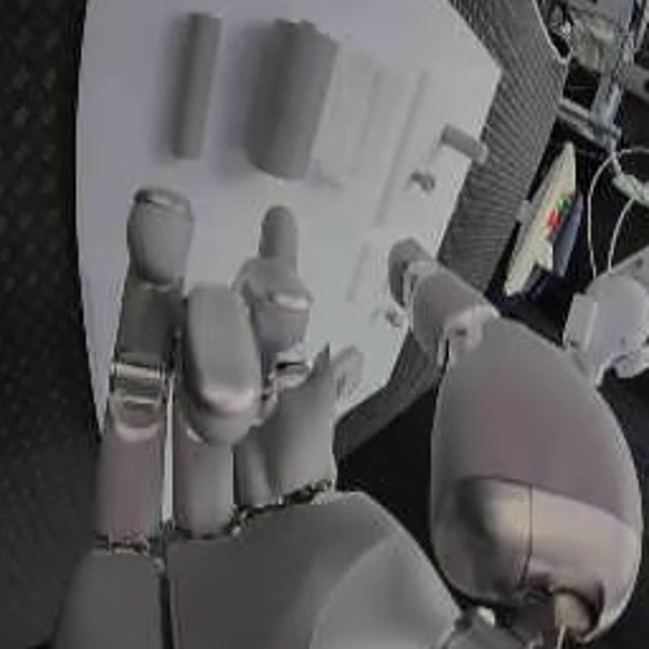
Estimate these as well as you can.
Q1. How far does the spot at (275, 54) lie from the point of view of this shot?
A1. 149mm

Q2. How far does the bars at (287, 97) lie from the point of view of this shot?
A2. 142mm

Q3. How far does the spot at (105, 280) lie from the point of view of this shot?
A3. 148mm

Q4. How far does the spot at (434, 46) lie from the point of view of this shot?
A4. 219mm

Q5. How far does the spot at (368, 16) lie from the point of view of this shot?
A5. 170mm

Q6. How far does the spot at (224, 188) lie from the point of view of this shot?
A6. 171mm

